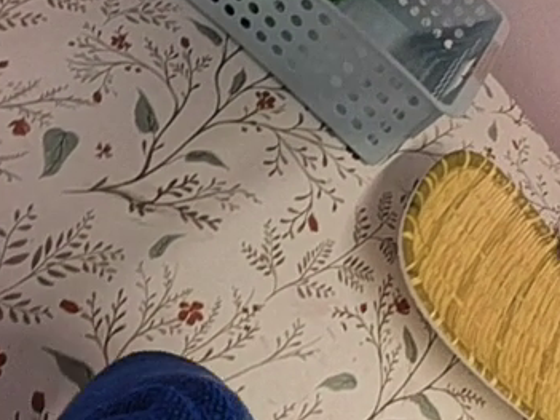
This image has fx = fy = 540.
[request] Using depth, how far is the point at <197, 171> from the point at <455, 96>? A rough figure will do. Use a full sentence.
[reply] The vector from the point at <197, 171> to the point at <455, 96> has a length of 17 cm.
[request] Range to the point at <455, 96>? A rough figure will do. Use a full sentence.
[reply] The distance between the camera and the point at <455, 96> comes out to 34 cm.
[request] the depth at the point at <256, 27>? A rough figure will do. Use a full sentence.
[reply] The depth of the point at <256, 27> is 36 cm.
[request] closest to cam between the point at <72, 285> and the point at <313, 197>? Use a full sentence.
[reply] Of the point at <72, 285> and the point at <313, 197>, the lower depth value goes to the point at <72, 285>.
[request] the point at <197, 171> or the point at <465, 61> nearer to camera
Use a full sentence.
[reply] Looking at the point at <197, 171> and the point at <465, 61>, the camera sits closer to the point at <197, 171>.
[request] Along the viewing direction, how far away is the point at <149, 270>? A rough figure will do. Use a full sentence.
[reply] The distance from the camera to the point at <149, 270> is 27 cm.
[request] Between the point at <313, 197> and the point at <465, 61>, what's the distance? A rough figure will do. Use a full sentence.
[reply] The segment joining the point at <313, 197> and the point at <465, 61> has a length of 18 cm.
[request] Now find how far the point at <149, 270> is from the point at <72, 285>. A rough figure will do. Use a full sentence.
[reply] The estimated distance from the point at <149, 270> to the point at <72, 285> is 4 cm.
